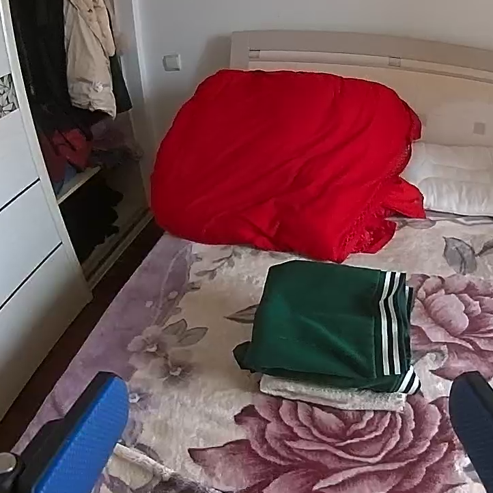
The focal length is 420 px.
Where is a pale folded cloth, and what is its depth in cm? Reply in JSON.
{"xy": [330, 395], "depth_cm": 99.9}
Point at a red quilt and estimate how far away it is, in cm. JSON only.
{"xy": [283, 167], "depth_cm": 152.7}
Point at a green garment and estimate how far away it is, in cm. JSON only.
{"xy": [330, 324], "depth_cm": 97.8}
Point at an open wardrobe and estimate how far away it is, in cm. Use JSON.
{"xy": [57, 17], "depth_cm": 165.3}
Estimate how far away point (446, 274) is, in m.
1.44
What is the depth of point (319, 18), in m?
1.92
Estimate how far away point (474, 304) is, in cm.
130.7
